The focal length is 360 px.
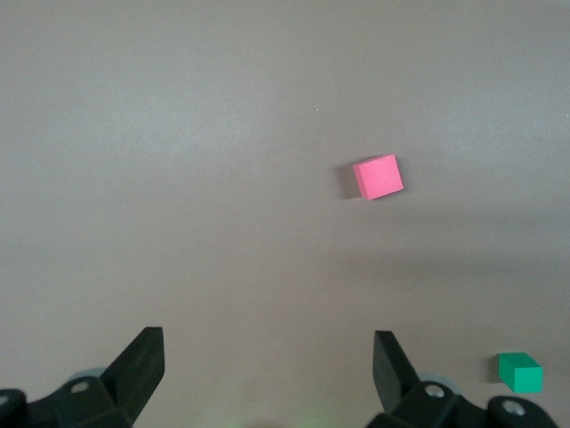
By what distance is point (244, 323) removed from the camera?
26.67 inches

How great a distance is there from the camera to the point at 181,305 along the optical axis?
0.676 meters

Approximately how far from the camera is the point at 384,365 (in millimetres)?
135

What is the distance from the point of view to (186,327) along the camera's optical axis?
0.683 meters

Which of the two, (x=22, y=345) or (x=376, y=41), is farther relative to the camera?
(x=22, y=345)

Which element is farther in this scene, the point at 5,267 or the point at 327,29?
the point at 5,267

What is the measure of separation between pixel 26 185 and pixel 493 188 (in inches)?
33.18

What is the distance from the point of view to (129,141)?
0.635 meters

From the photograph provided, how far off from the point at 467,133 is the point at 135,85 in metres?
0.583

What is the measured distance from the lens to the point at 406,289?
0.658m

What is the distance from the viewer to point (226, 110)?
0.621m

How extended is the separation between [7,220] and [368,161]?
0.658 m

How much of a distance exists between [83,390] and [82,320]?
2.260 feet

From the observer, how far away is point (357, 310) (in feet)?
2.188

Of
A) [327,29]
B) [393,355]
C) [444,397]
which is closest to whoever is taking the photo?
[444,397]

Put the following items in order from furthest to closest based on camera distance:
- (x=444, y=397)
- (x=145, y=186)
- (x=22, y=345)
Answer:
(x=22, y=345) > (x=145, y=186) > (x=444, y=397)

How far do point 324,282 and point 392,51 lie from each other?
16.61 inches

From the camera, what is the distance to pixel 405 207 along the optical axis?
63.7 cm

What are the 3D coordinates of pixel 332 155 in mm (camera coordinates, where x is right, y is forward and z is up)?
(83, 627, 103)

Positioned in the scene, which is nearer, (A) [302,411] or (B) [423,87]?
(B) [423,87]

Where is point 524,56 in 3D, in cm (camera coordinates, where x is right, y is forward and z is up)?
(40.5, 59.4, 26.6)

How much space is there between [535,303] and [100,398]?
2.526ft

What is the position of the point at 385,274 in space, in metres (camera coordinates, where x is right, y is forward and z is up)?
(0.185, 0.655, -0.112)
